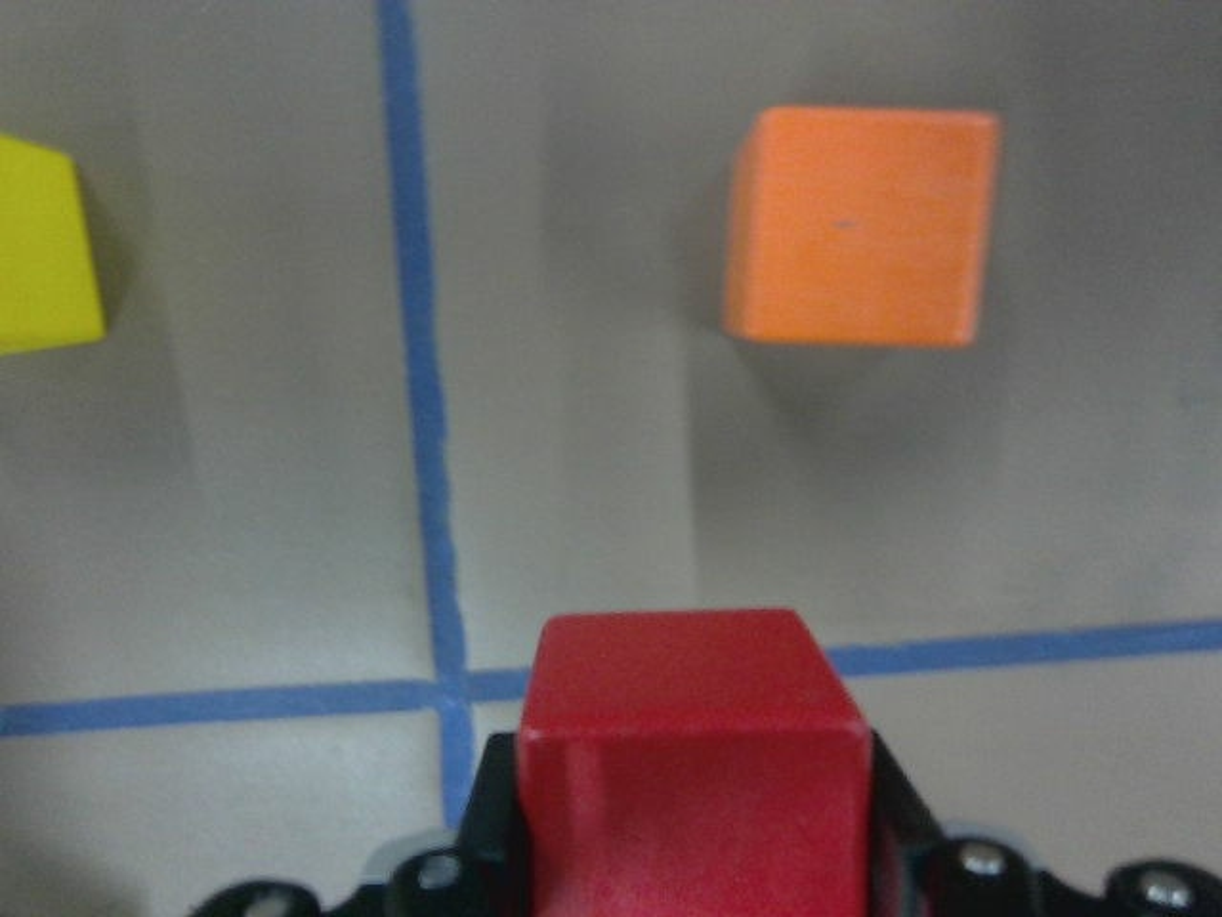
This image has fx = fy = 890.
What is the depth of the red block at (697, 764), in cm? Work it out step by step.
Real size ≈ 5.0 cm
Edge pixels: (518, 764), (869, 764)
Apparent size = 869 - 518 = 351 px
Depth = focal length * real size / apparent size = 890 * 5.0 / 351 = 12.7 cm
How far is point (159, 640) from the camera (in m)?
0.26
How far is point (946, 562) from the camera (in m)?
0.25
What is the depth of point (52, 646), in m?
0.26
